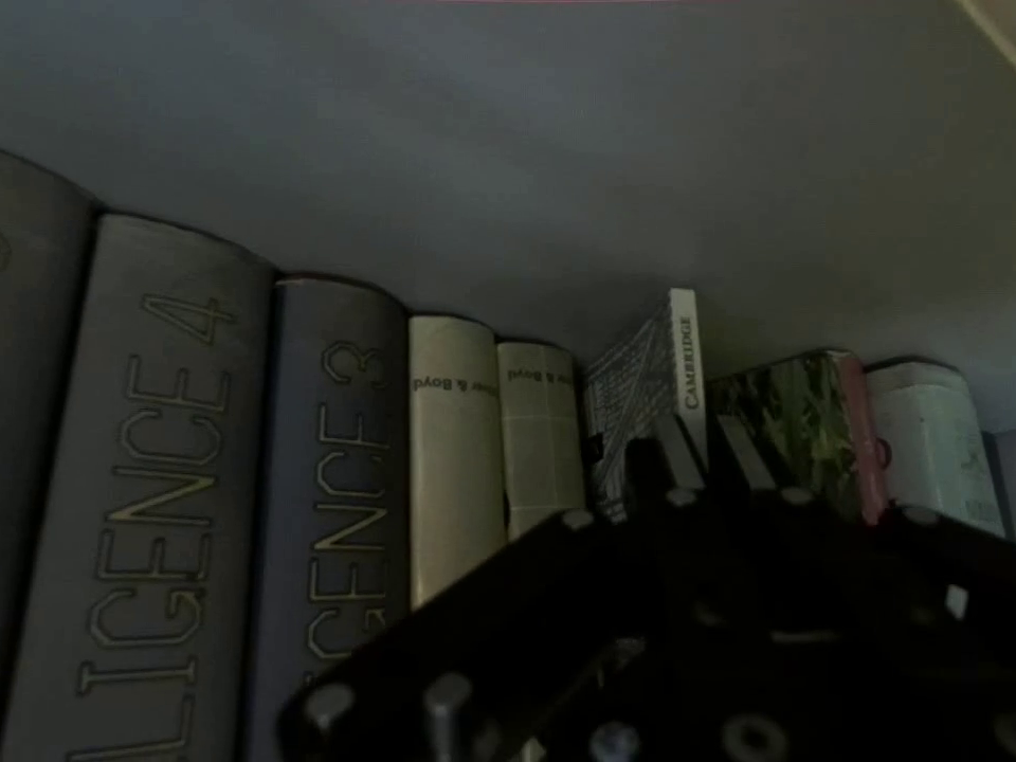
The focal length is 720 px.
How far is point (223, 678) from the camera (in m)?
0.141
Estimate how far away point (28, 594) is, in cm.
12.5
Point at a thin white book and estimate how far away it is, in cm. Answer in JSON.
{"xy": [456, 387], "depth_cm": 19.1}
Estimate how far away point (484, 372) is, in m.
0.197
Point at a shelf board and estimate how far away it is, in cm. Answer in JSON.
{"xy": [855, 165], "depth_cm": 13.7}
